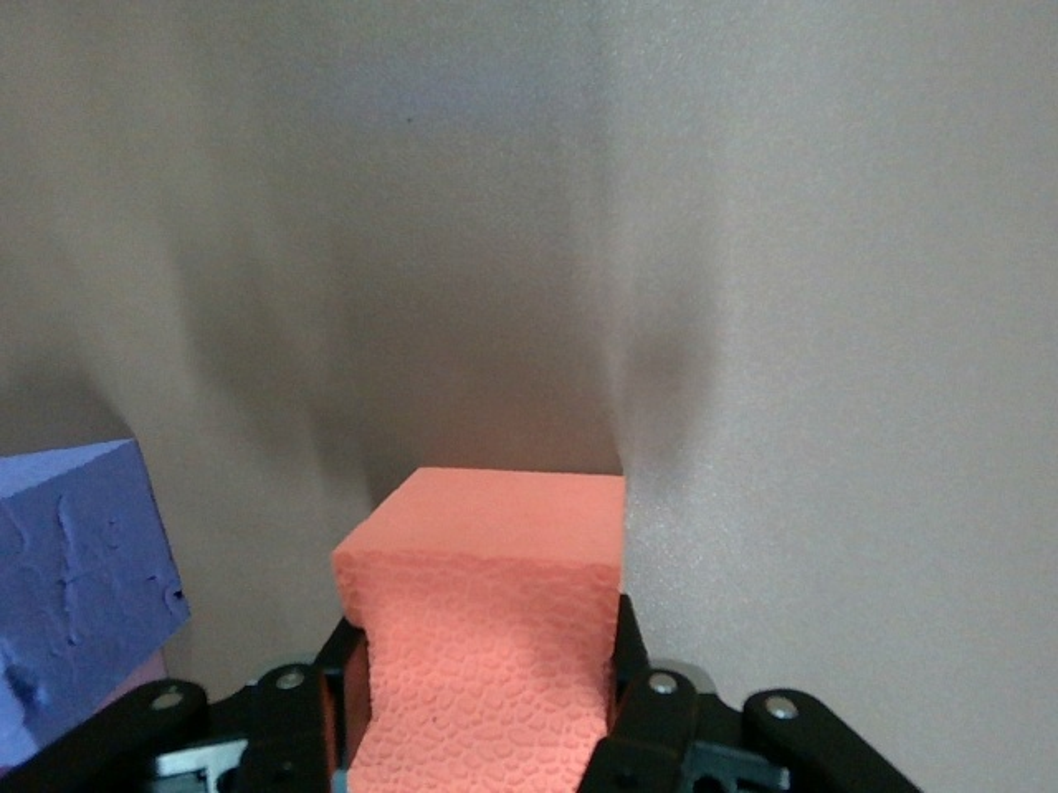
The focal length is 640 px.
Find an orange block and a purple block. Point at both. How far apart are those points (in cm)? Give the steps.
Orange block: at (480, 582), depth ~ 12.9 cm
Purple block: at (93, 602), depth ~ 16.9 cm
Difference across the image ~ 10.8 cm
Depth difference = 16.9 - 12.9 = 4.0 cm
Straight-line distance = sqrt(difference across the image**2 + depth difference**2) = sqrt(10.8**2 + 4.0**2) = 11.5 cm
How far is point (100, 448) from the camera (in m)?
0.185
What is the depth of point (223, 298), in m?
0.178
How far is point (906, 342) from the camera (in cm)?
16.7
